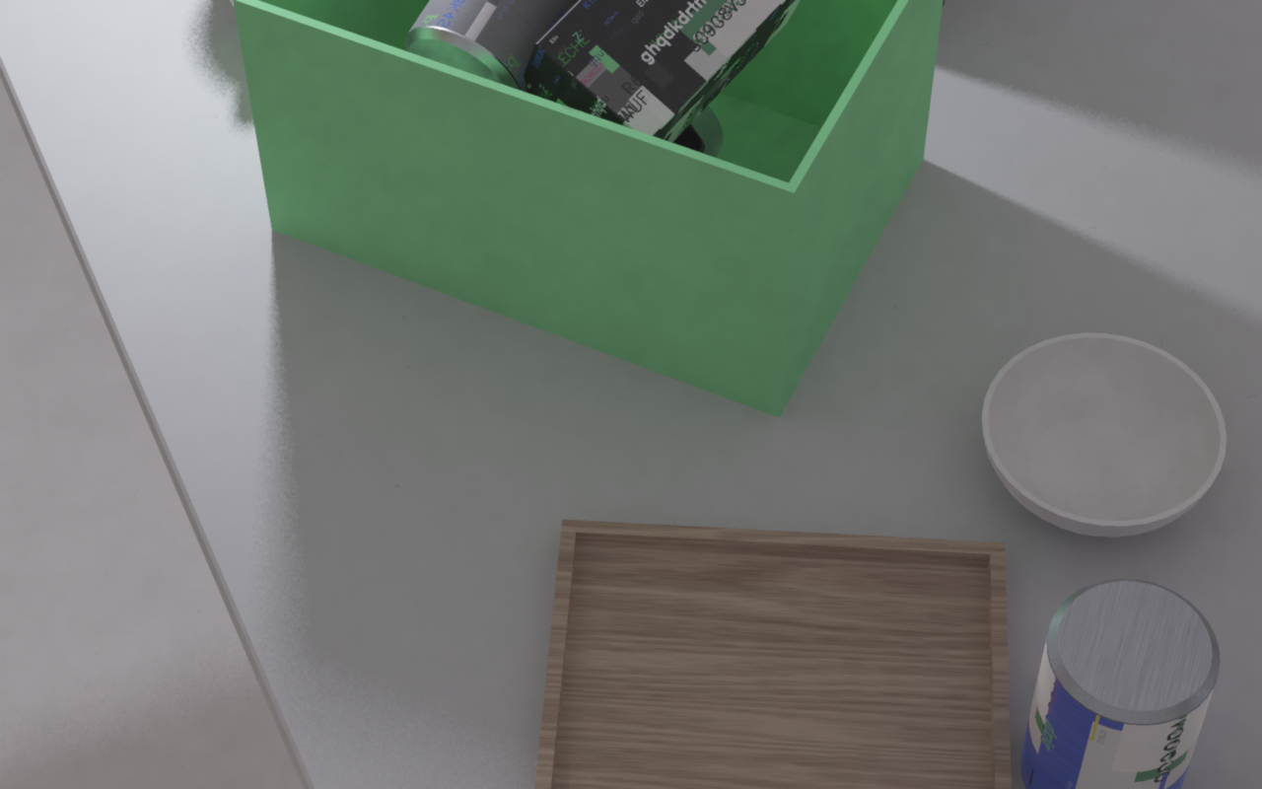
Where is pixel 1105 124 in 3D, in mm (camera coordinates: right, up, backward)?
(266, 151, -1467)

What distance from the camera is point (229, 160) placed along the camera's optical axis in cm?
145.3

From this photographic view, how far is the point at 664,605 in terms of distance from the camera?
1.27 metres

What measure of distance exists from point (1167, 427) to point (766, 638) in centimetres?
23.8

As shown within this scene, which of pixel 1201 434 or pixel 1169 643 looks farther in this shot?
pixel 1201 434

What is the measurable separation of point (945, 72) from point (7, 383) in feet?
3.84

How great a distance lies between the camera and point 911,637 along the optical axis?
4.116 ft

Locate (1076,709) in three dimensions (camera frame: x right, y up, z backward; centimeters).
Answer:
(19.0, -13.4, -111.8)

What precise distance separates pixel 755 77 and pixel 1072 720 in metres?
0.47

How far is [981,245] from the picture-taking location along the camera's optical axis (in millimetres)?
1412

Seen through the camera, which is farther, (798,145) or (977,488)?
(798,145)

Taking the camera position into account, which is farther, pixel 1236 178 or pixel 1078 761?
pixel 1236 178

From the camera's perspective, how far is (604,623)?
126.0 centimetres

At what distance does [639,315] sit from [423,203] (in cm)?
12.5

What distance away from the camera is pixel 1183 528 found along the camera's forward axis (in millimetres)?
1297

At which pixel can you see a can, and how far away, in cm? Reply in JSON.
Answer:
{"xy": [1120, 689], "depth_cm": 111.1}

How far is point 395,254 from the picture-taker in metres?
1.39

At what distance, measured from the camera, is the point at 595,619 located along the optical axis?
1261mm
